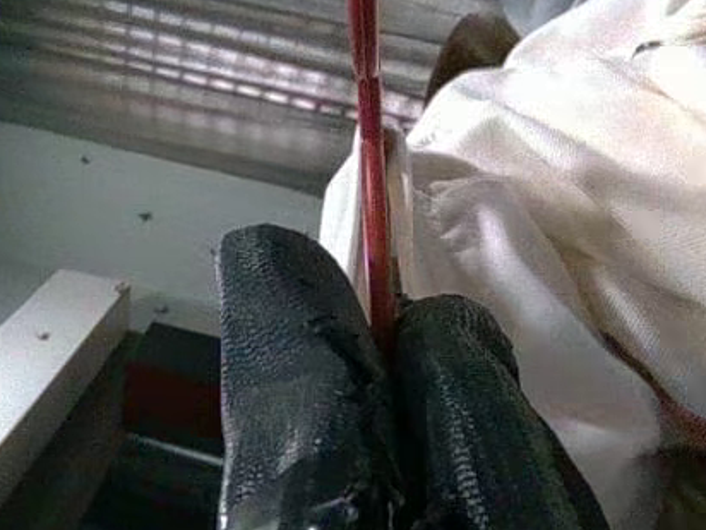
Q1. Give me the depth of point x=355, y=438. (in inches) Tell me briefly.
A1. The z-distance from the camera to point x=355, y=438 is 2.3 in.

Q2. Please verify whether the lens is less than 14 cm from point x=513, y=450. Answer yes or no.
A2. Yes

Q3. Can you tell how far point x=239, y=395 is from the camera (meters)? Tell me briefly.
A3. Point x=239, y=395 is at a depth of 0.068 m.

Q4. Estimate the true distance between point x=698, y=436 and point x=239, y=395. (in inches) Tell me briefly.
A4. The segment joining point x=698, y=436 and point x=239, y=395 has a length of 4.8 in.

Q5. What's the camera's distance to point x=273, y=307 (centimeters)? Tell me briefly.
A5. The estimated depth of point x=273, y=307 from the camera is 7.4 cm.

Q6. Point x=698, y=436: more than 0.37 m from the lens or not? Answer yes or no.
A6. No

